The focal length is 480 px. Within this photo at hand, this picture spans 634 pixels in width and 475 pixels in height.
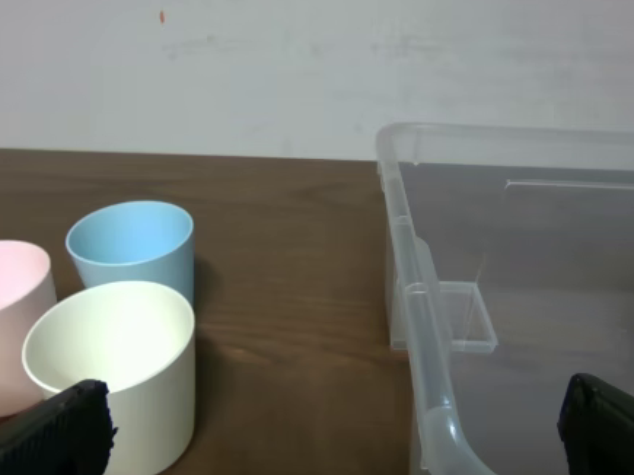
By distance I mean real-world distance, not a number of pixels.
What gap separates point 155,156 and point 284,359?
387 millimetres

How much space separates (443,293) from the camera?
37.4 cm

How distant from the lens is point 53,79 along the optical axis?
1.845 feet

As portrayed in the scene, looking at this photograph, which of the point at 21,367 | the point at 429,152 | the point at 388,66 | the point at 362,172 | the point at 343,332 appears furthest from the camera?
the point at 362,172

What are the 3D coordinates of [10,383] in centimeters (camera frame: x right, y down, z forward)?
(-17.2, 8.2, 26.8)

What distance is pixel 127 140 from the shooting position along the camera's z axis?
23.65 inches

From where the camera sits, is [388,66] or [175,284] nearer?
[175,284]

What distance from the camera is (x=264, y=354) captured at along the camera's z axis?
0.327 metres

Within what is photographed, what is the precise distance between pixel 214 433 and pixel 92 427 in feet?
0.661

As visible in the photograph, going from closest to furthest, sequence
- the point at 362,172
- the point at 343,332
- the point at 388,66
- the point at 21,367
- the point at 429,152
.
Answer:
1. the point at 21,367
2. the point at 429,152
3. the point at 343,332
4. the point at 388,66
5. the point at 362,172

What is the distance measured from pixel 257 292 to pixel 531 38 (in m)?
0.401

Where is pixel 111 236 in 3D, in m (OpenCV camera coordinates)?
(-0.141, -0.001, 0.327)

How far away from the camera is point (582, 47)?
0.506 meters

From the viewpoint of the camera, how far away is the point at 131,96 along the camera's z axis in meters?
0.569

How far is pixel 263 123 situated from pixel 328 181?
10.9cm

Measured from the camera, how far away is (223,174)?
1.870ft

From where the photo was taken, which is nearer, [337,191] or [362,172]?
[337,191]

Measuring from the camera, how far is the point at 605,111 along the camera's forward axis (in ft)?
1.779

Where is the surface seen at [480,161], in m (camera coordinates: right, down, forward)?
(0.113, -0.053, 0.324)

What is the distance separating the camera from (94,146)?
1.993 ft

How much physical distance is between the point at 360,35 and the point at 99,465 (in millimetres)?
506

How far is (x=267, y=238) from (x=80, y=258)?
0.199 metres

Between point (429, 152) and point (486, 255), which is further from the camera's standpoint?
point (486, 255)
